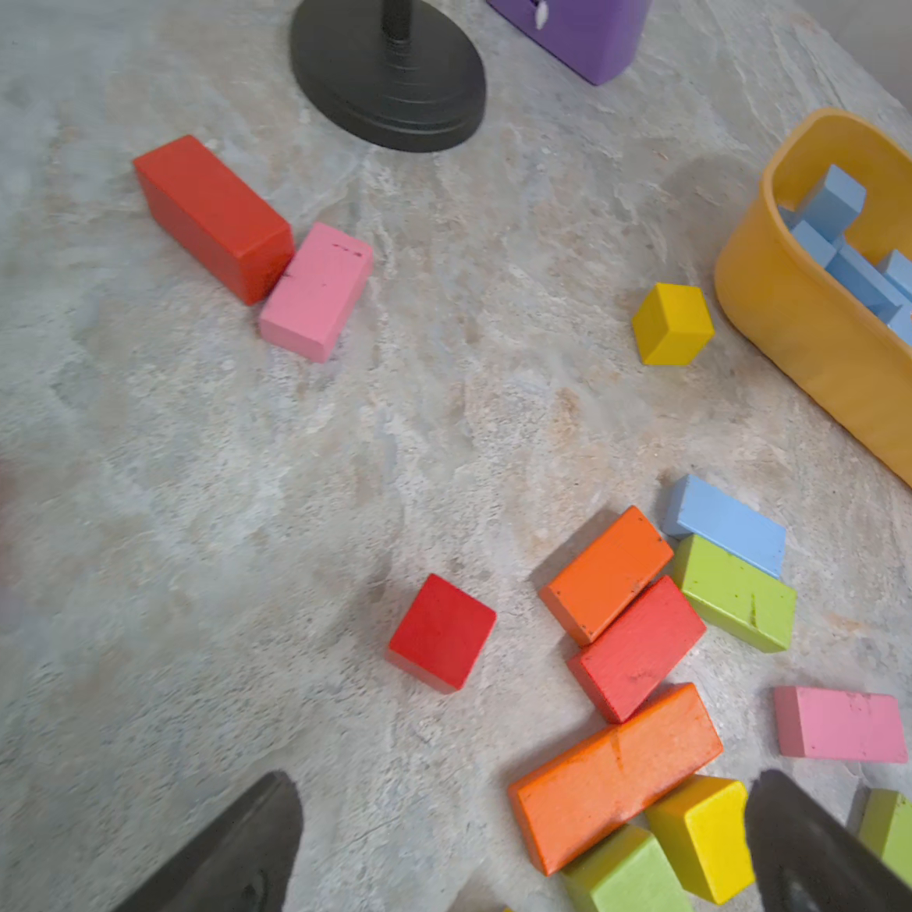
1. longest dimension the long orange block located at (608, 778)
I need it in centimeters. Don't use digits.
Eight centimetres.
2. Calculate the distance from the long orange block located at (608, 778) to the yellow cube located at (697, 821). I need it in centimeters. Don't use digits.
Three centimetres.
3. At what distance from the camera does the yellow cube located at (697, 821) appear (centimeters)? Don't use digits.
Eighteen centimetres.
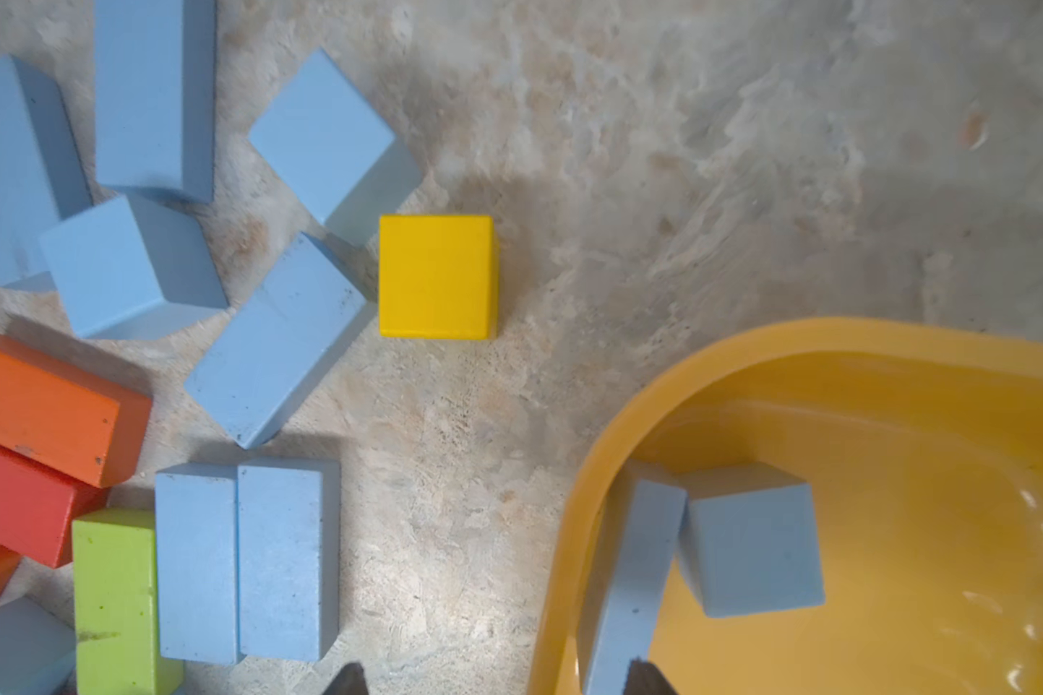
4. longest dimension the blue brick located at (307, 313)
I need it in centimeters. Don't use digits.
Six centimetres.
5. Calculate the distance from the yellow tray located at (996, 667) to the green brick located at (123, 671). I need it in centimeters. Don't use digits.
Twenty-nine centimetres.
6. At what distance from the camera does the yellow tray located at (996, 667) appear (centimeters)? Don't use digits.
Fifteen centimetres.
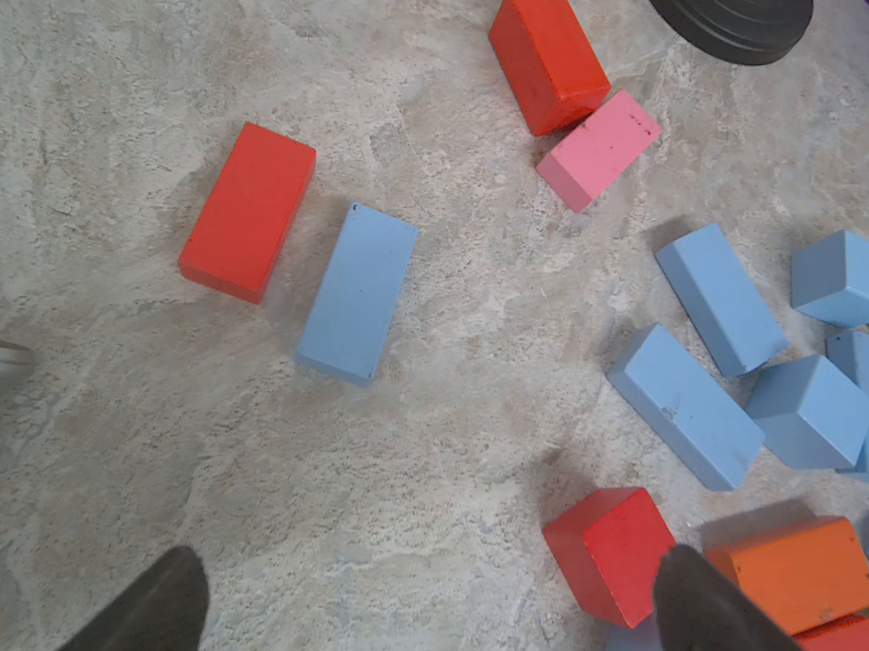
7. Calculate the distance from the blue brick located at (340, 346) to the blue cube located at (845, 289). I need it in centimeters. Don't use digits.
Twenty-one centimetres.
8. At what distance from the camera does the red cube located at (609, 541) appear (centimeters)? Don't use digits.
Seventeen centimetres.
